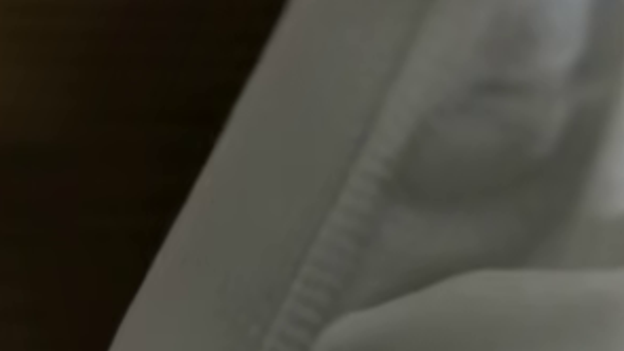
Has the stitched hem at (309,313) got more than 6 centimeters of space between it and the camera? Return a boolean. true
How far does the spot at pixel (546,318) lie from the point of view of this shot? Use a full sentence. The z-distance from the camera to the spot at pixel (546,318) is 9.5 centimeters.
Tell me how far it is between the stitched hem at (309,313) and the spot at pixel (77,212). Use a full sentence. From the stitched hem at (309,313) to the spot at pixel (77,212) it is 3.3 centimeters.
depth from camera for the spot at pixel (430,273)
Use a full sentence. The spot at pixel (430,273) sits 9.4 centimeters from the camera.
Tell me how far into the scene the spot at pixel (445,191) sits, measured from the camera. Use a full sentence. The z-distance from the camera to the spot at pixel (445,191) is 9.2 centimeters.
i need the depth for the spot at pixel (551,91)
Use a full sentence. The spot at pixel (551,91) appears at a camera distance of 9.2 centimeters.
